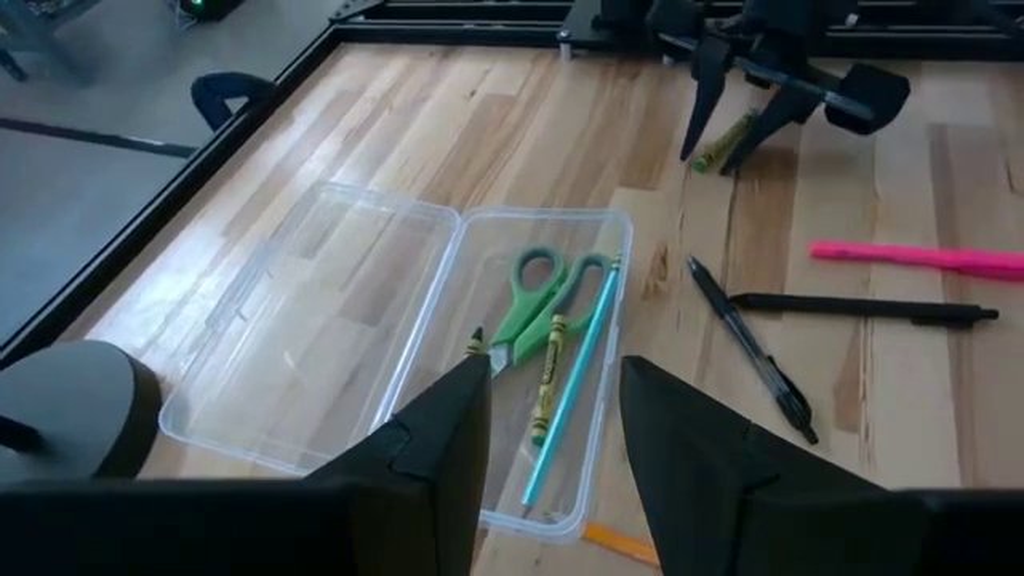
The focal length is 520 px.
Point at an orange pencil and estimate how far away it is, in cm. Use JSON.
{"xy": [634, 549], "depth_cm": 26.1}
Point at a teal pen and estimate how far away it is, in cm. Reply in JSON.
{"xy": [556, 431], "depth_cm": 30.0}
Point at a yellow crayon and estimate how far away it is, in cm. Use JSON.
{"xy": [724, 144], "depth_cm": 42.4}
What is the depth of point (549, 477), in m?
0.29
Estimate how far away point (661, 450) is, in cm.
8.3
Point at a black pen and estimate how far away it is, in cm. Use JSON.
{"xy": [791, 400], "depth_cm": 28.8}
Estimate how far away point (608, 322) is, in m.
0.34
